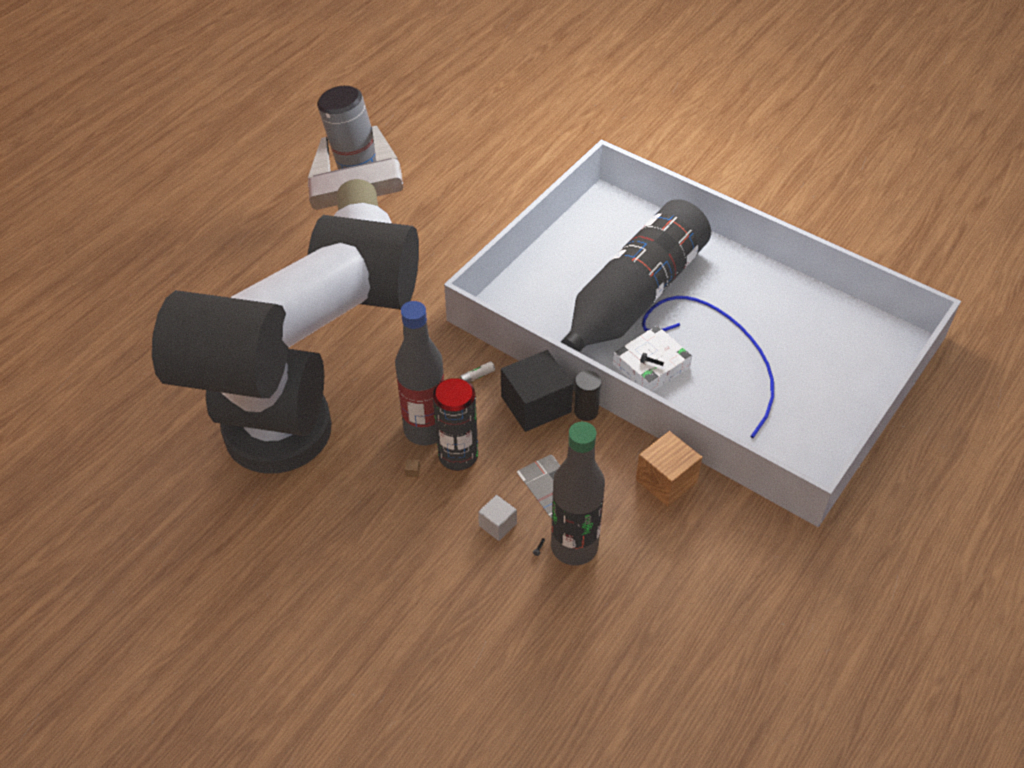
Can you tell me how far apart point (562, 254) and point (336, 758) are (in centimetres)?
83.4

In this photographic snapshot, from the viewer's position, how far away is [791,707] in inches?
50.32

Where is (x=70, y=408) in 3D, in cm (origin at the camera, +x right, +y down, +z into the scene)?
(-60.7, 3.4, 155.8)

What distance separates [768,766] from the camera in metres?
1.235

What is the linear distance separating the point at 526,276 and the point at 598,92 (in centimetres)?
48.1

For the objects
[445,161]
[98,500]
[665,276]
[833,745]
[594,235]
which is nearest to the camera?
[833,745]

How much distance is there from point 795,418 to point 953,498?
0.224 meters

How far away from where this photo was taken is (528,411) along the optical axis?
149.6 centimetres

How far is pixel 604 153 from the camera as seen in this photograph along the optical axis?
181.2 centimetres

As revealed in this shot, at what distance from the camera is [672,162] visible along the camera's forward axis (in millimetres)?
1887

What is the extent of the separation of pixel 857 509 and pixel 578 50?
1.058 metres

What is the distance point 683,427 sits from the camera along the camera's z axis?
147.1cm

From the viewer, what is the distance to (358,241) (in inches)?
55.87

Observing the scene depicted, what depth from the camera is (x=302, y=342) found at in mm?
1634

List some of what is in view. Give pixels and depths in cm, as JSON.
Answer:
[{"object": "cube", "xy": [497, 517], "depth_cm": 140.2}]

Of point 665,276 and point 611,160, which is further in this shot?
point 611,160

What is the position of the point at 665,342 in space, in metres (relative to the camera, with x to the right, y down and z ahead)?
(0.215, -0.058, 1.591)

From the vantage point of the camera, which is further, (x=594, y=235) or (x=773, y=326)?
(x=594, y=235)
